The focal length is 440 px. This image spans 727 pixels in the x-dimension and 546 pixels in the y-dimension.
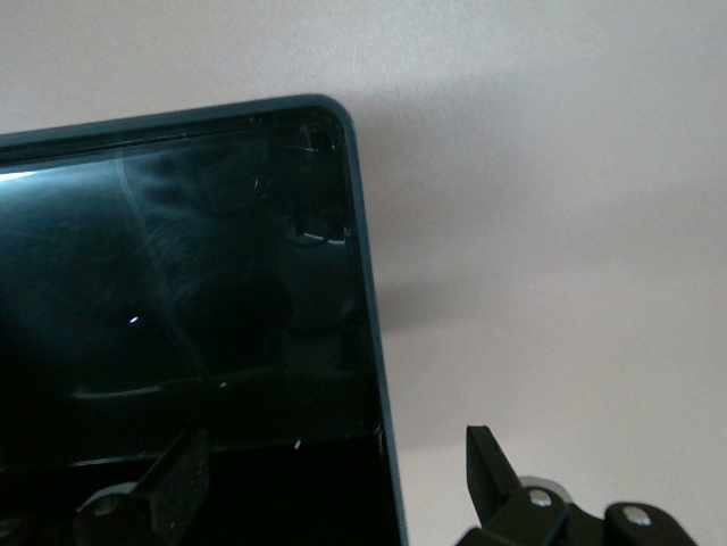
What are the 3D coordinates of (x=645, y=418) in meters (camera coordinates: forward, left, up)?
(0.326, -0.209, -0.107)

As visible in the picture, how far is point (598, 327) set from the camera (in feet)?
0.978

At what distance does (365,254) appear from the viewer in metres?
0.179

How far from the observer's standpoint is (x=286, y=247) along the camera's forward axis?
27.6 centimetres

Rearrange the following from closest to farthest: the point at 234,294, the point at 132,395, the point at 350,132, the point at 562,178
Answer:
1. the point at 350,132
2. the point at 562,178
3. the point at 234,294
4. the point at 132,395

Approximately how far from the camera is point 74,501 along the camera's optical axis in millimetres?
309

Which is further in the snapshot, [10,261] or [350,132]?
[10,261]

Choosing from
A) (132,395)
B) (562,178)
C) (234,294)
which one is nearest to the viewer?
(562,178)

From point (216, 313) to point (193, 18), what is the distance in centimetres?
17.2

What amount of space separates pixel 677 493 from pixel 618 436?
0.084m

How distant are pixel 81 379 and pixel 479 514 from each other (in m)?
0.295

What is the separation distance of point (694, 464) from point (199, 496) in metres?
0.380

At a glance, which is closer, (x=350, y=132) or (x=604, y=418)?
(x=350, y=132)

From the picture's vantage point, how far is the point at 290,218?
26.9cm

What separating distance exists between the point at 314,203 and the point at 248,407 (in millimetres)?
159

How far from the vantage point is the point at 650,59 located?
238mm

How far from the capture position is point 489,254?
0.279m

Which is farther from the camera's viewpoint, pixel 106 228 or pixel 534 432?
pixel 534 432

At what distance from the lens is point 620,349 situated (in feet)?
1.000

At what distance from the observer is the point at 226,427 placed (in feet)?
1.062

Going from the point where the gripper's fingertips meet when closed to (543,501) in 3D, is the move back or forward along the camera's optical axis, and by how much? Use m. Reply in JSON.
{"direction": "back", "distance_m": 0.062}

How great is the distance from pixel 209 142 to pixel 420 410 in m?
0.229

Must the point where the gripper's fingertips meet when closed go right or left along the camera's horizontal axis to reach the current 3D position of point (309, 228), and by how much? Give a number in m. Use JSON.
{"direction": "left", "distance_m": 0.024}

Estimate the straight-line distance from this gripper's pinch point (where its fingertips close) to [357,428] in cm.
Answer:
16.9

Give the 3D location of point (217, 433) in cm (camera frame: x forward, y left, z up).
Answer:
(32.6, 11.1, -11.8)

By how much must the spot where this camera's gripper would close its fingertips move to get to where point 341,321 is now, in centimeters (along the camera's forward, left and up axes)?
(13.1, 0.6, 2.9)

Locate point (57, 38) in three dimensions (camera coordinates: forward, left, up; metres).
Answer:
(0.232, 0.164, 0.126)
